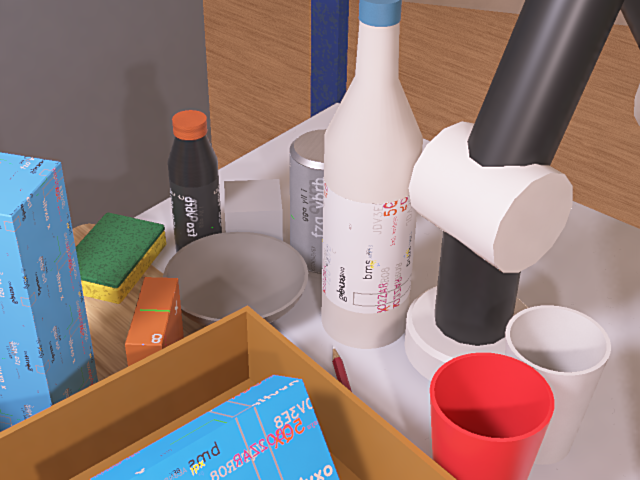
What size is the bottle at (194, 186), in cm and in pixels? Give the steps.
True size ≈ 12.1 cm
Edge pixels: (187, 110), (199, 238)
Size in pixels = √((199 - 187)² + (238 - 110)²) = 129 px
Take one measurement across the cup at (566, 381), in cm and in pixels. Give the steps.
True size ≈ 9.1 cm
Edge pixels: (546, 305), (578, 427)
Size in pixels = √((578 - 546)² + (427 - 305)²) = 126 px
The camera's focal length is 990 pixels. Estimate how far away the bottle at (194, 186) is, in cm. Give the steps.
Depth = focal length × true size / size in pixels = 990 × 12.1 / 129 = 92.9 cm
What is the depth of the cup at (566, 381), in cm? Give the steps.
Depth = focal length × true size / size in pixels = 990 × 9.1 / 126 = 71.5 cm
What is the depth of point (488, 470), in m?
0.632
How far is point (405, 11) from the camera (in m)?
3.469
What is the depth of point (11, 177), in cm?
65.5
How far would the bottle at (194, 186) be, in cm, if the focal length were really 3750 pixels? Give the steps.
Depth = focal length × true size / size in pixels = 3750 × 12.1 / 129 = 351.7 cm
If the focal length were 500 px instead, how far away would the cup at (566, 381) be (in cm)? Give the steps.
Depth = focal length × true size / size in pixels = 500 × 9.1 / 126 = 36.1 cm
